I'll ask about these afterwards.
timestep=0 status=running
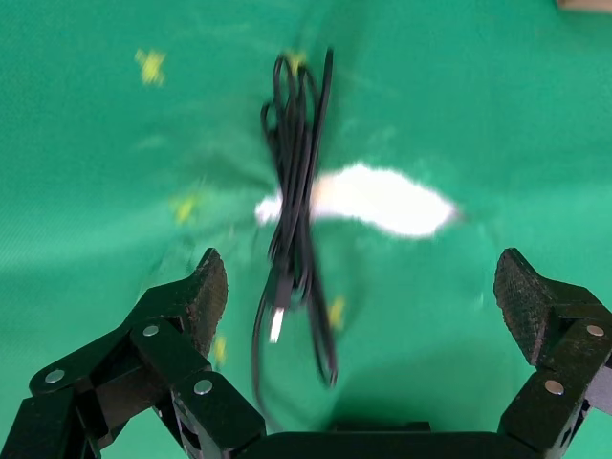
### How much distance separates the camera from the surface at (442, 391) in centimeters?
22.8 centimetres.

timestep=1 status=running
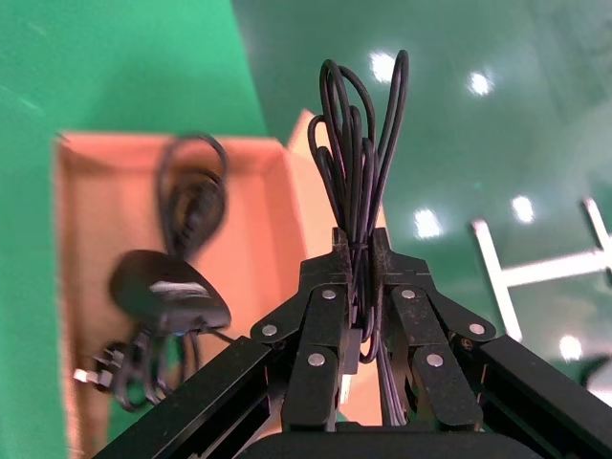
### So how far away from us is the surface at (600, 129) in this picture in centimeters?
88.5 centimetres.

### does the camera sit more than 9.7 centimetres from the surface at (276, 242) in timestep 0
Yes.

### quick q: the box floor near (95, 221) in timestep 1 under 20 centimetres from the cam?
No.

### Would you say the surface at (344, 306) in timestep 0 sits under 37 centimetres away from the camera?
Yes.

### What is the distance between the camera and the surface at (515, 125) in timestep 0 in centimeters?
21.7 centimetres.

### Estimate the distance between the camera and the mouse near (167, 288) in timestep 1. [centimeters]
30.6 centimetres.

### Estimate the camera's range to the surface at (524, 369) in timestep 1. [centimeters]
8.4 centimetres.

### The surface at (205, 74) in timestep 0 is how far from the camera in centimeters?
20.8 centimetres.

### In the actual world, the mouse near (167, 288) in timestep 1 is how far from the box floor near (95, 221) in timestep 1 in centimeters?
10.8 centimetres.

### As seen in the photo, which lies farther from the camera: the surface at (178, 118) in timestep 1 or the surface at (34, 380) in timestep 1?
The surface at (178, 118) in timestep 1.

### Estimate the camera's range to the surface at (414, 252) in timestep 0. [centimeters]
22.0 centimetres.

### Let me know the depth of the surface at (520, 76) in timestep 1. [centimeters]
77.8 centimetres.

